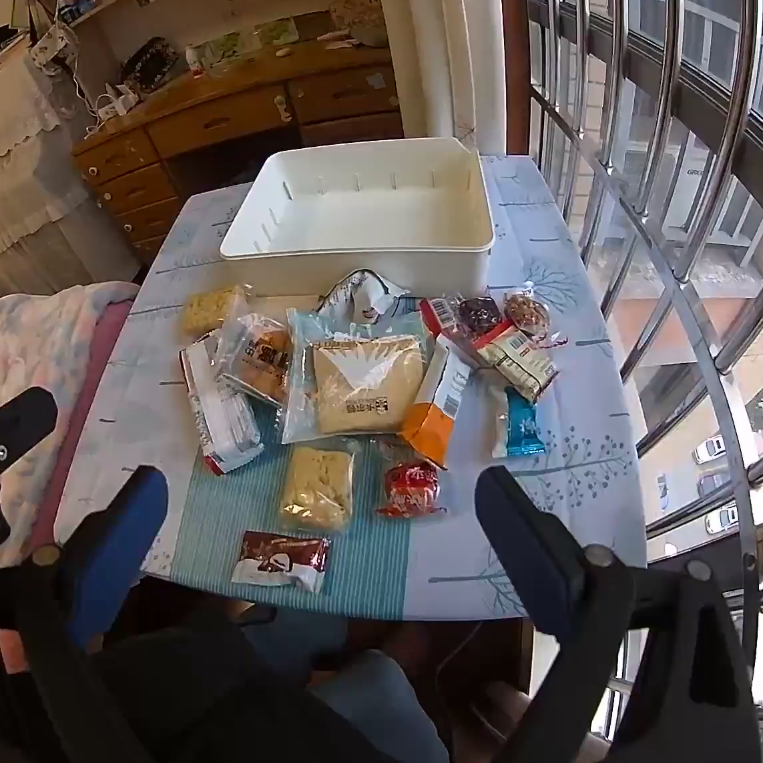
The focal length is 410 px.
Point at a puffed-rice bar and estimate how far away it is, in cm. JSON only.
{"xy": [316, 485], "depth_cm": 35.3}
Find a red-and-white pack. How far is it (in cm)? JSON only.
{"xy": [220, 412], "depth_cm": 40.9}
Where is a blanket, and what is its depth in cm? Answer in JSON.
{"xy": [7, 350], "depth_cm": 87.0}
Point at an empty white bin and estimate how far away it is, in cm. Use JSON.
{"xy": [354, 256], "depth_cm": 42.5}
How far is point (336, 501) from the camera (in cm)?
34.6
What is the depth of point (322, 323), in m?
0.409
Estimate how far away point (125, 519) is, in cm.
9.2
